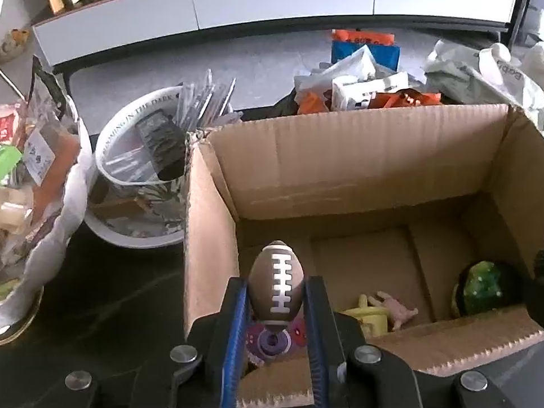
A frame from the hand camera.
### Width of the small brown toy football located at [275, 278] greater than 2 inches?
Nope.

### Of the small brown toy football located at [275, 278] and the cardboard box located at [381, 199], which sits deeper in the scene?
cardboard box

